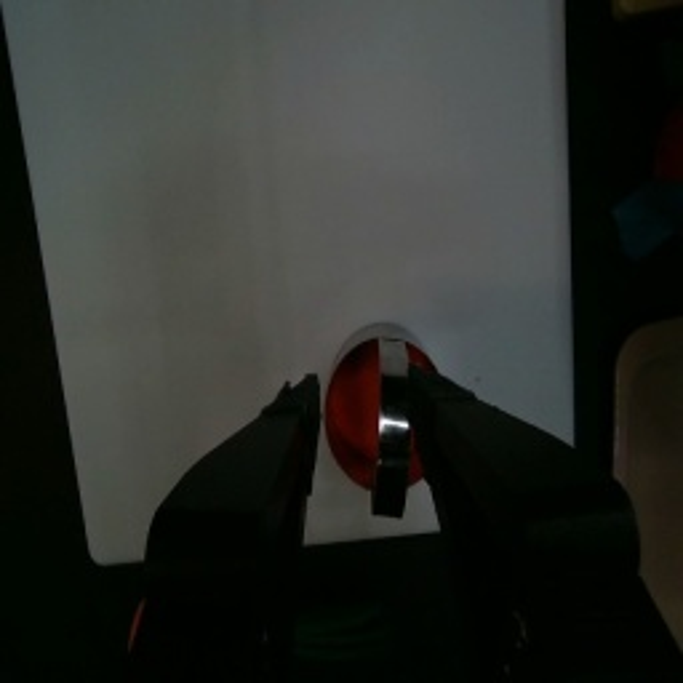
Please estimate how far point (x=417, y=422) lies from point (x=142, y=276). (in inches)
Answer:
6.3
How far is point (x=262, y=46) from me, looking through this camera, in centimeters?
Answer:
20.4
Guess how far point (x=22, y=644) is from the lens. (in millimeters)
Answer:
248
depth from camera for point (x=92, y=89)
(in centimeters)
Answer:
20.7
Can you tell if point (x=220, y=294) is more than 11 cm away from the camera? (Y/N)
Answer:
Y
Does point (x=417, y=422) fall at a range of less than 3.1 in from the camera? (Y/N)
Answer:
N
